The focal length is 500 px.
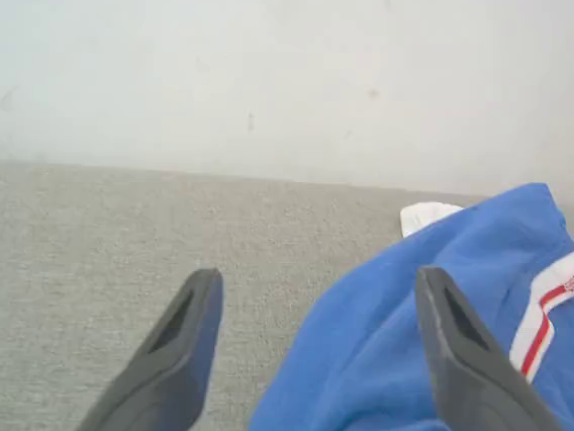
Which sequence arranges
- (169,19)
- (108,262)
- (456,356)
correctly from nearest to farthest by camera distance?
(456,356)
(108,262)
(169,19)

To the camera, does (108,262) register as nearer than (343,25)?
Yes

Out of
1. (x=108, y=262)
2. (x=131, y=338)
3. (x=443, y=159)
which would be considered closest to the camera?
(x=131, y=338)

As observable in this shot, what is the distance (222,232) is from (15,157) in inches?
12.53

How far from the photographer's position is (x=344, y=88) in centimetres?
51.8

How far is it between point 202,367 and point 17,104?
49.5cm

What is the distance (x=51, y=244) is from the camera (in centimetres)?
28.6

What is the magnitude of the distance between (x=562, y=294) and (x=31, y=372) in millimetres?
250

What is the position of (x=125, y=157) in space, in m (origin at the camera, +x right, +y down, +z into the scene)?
(-0.168, -0.060, 0.538)

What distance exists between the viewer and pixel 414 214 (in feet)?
1.199

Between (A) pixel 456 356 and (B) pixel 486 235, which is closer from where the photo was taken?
(A) pixel 456 356

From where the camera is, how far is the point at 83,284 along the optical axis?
25.8 centimetres

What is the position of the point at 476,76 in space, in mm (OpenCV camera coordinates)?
(204, -151, 523)

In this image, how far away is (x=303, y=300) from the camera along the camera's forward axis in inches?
10.53

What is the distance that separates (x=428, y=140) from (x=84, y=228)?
0.393m

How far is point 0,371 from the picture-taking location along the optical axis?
0.207 meters

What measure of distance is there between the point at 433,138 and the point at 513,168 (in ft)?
0.403

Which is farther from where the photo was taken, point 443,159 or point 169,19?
point 443,159

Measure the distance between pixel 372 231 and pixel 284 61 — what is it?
0.229m

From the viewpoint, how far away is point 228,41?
18.94 inches

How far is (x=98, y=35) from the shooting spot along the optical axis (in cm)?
46.8

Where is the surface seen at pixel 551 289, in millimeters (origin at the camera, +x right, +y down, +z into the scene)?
(136, 39, 246)

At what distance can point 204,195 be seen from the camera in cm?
36.7
